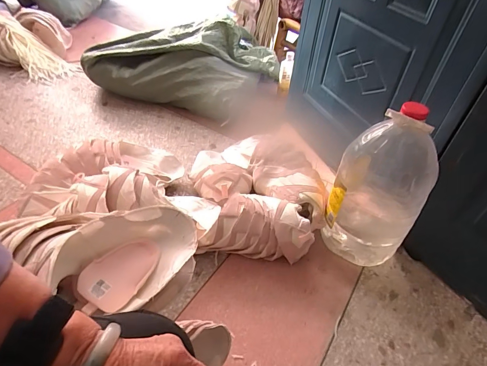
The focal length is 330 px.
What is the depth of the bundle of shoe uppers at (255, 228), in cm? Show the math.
Opposite edges: (204, 234), (311, 245)
Physical size ≈ 27.7 cm
Size in pixels = √((311 - 204)² + (245 - 234)²) = 108 px
Distance from the camera = focal length · physical size / size in pixels = 330 · 27.7 / 108 = 84.6 cm
